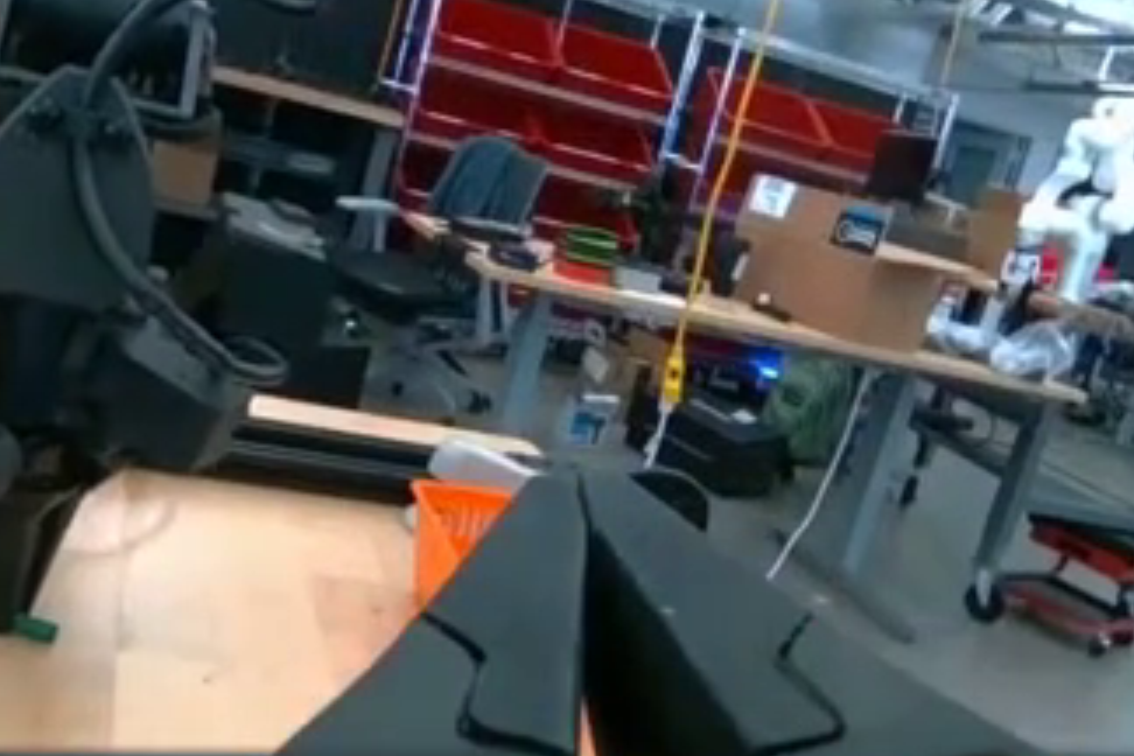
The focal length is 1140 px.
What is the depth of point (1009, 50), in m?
5.40
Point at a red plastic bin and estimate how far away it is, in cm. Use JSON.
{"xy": [614, 68], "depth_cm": 471.1}
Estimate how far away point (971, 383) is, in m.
2.93
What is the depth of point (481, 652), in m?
0.07
